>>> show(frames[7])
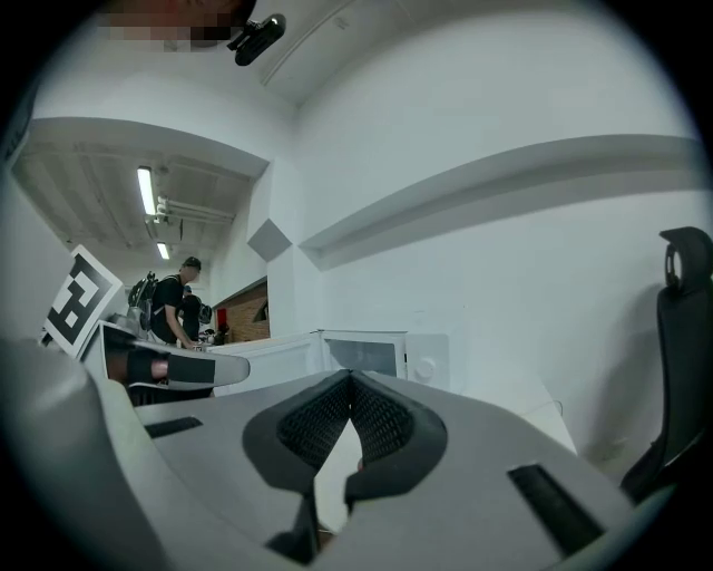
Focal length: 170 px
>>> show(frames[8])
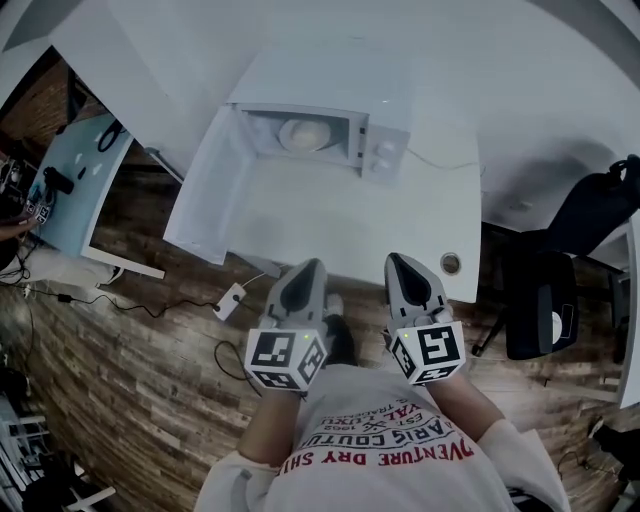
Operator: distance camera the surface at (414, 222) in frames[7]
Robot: 68.8 cm.
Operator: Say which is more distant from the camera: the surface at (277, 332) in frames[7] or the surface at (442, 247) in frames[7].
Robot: The surface at (277, 332) in frames[7].
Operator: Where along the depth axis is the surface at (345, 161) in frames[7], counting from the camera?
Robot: 73.2 cm.
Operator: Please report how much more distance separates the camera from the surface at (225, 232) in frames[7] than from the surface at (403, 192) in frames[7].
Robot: 237.7 cm.
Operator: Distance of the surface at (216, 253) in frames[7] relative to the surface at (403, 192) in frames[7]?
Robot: 486.0 cm.
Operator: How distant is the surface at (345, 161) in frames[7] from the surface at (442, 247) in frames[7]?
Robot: 62.7 cm.
